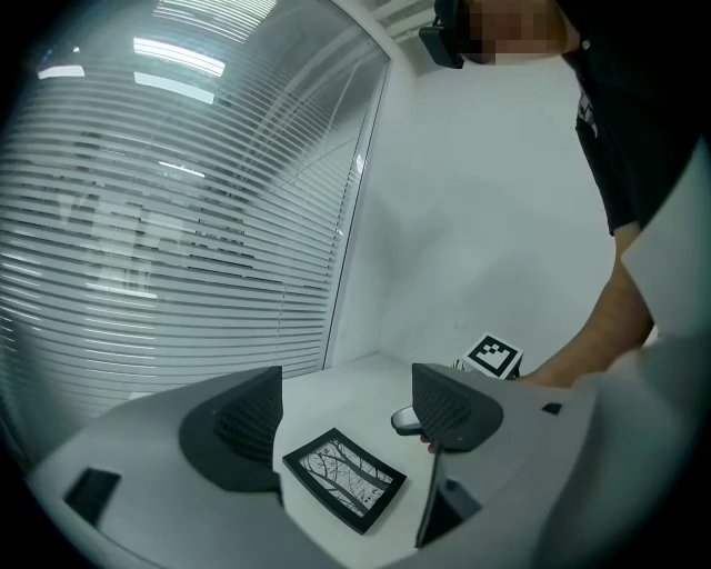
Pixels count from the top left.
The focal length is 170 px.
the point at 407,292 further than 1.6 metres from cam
No.
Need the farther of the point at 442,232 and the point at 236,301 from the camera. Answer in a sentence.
The point at 442,232 is further away.
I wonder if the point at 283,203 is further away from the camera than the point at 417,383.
Yes.
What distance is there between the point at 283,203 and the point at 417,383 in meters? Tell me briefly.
Around 0.437 metres.
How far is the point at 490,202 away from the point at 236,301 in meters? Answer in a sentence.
The distance is about 0.841 metres.
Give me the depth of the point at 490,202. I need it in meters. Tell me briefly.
Roughly 0.476 metres from the viewpoint.
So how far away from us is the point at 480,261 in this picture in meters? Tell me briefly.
Around 0.497 metres.
